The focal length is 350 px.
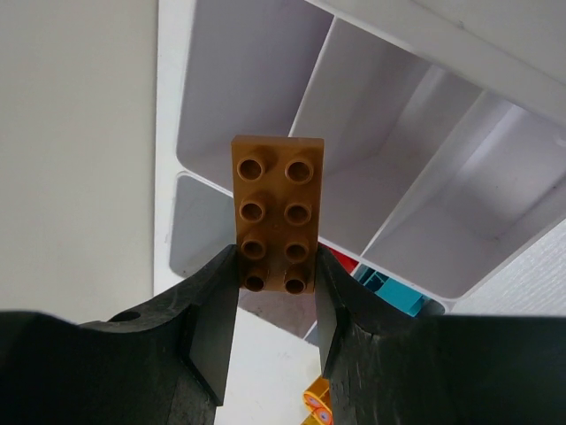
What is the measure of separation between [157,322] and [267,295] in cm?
18.7

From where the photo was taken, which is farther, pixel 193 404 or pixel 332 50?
pixel 332 50

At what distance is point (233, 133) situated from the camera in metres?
0.194

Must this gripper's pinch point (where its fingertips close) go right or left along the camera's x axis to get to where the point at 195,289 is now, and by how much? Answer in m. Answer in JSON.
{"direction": "left", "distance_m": 0.020}

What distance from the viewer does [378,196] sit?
0.696 ft

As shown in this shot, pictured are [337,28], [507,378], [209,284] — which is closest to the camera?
[507,378]

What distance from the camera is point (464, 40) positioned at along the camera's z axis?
6.35 inches

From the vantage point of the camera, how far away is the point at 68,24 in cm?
31.9

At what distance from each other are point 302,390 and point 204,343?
0.409 metres

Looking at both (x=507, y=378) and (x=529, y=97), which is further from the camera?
(x=529, y=97)

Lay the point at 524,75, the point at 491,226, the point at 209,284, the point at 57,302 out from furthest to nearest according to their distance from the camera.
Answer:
the point at 57,302 > the point at 491,226 > the point at 524,75 > the point at 209,284

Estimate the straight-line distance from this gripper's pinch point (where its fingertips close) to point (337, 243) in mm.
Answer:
38

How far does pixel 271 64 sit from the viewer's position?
0.179 metres

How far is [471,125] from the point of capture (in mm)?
134

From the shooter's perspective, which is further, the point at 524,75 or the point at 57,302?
the point at 57,302

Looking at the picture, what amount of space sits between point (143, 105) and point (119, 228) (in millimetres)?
209

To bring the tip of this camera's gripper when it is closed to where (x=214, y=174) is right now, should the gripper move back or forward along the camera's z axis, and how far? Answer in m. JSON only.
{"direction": "forward", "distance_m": 0.031}

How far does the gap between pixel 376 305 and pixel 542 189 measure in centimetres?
15.6

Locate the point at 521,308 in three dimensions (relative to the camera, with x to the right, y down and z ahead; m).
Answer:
(0.147, 0.063, 0.218)

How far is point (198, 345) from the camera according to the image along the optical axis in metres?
0.082

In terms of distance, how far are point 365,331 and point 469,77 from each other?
0.093 meters

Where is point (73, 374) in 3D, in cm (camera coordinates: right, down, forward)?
(-2.6, 2.0, 4.1)

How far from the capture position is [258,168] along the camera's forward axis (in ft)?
0.397

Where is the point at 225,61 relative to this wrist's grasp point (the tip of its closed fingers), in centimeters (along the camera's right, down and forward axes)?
(-2.4, -8.6, 0.7)

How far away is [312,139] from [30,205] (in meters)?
0.423

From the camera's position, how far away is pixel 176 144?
0.561 feet

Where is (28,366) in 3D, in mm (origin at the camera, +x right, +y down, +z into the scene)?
(-26, 16, 34)
